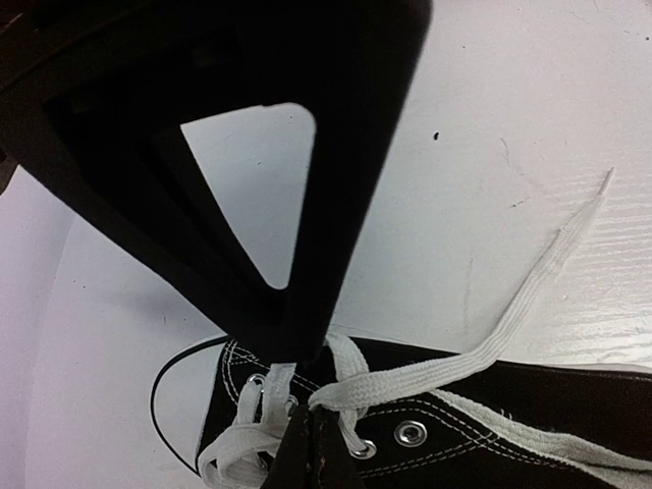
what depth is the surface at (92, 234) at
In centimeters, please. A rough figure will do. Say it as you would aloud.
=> thirty-eight centimetres
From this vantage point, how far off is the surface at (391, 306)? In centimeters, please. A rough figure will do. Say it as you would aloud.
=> sixteen centimetres
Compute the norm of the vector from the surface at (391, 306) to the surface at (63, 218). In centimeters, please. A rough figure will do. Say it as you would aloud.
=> fifty-seven centimetres
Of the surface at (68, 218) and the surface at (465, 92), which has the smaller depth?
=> the surface at (465, 92)
